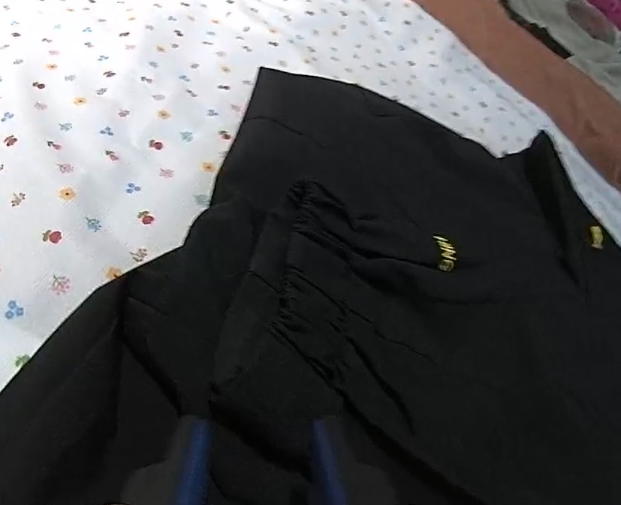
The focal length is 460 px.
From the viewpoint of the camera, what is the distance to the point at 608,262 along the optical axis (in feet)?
1.184

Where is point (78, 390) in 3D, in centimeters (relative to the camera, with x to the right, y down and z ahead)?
(-6.4, 3.8, 11.3)

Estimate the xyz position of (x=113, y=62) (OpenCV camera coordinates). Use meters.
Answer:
(-0.115, -0.120, 0.247)

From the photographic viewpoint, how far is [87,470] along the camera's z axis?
0.341ft

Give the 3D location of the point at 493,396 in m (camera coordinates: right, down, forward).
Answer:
(0.086, 0.063, 0.193)

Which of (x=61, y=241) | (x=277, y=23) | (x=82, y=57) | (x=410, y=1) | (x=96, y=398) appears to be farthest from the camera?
(x=410, y=1)

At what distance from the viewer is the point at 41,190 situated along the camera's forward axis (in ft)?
0.559

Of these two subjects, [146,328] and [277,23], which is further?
[277,23]

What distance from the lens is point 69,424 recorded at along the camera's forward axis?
105 mm

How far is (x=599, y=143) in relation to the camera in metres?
0.486

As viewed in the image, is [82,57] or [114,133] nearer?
[114,133]

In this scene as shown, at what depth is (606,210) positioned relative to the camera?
44.7cm

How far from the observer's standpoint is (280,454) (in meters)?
0.133

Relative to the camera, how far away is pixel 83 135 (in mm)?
201

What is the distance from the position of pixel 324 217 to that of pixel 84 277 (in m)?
0.098

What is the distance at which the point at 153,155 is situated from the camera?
0.699ft

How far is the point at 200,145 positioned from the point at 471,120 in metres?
0.285

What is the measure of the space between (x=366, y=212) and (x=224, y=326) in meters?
0.104

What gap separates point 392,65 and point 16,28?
0.317 meters

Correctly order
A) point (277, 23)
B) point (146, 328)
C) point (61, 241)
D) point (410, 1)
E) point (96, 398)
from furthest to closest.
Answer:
point (410, 1) > point (277, 23) > point (61, 241) > point (146, 328) > point (96, 398)

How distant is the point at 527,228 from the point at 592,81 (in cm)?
41.6

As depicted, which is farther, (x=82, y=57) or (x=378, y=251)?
(x=82, y=57)

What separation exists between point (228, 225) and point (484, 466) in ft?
0.467
